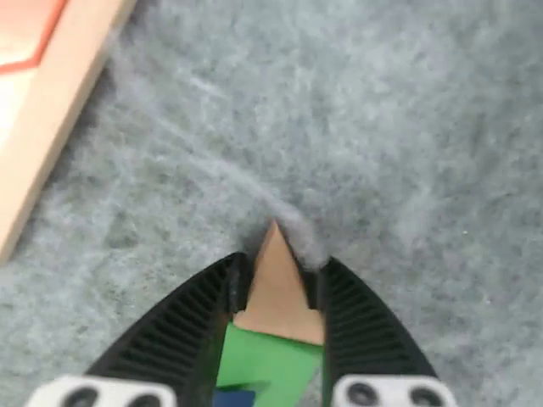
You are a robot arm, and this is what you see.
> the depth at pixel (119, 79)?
10.0 centimetres from the camera.
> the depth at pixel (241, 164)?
11.0 centimetres from the camera.
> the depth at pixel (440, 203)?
11.7 centimetres from the camera.
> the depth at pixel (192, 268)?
12.3 centimetres from the camera.
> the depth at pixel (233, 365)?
12.0 centimetres from the camera.
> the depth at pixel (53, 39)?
8.8 centimetres from the camera.
